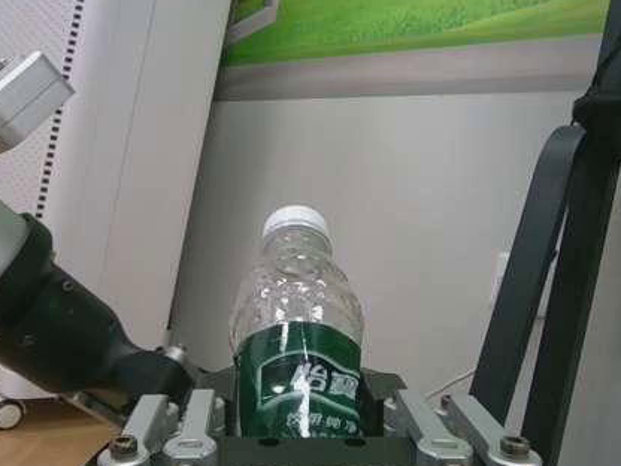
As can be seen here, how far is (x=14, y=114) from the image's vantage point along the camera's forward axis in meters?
0.237

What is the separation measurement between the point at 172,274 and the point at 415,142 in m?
0.506

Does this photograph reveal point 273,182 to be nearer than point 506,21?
No

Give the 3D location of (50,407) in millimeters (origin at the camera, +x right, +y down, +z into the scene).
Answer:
(-481, 321, 1034)

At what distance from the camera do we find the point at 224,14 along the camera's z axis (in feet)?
3.619

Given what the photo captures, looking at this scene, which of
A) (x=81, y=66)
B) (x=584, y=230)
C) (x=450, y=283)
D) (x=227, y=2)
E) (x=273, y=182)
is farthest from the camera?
(x=273, y=182)

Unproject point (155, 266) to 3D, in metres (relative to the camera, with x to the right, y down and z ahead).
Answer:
(-0.285, 0.062, 1.058)

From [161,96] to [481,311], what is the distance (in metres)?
0.646

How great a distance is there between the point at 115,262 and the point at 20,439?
1.050 ft

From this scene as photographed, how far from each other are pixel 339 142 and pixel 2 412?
770 mm

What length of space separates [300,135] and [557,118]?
51.1 cm

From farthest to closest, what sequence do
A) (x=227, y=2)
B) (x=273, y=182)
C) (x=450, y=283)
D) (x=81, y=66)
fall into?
(x=273, y=182), (x=227, y=2), (x=450, y=283), (x=81, y=66)

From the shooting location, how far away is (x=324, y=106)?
3.949ft

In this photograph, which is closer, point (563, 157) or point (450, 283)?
point (563, 157)

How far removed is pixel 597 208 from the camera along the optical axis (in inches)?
29.20

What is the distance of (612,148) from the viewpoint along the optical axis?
27.79 inches

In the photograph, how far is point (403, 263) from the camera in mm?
1041

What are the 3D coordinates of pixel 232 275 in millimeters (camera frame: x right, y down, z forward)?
(-178, 97, 1310)

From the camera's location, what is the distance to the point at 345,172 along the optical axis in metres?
1.148

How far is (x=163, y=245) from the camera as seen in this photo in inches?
41.88

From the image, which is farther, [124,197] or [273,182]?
[273,182]

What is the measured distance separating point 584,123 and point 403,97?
495mm

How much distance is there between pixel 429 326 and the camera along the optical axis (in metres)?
0.993
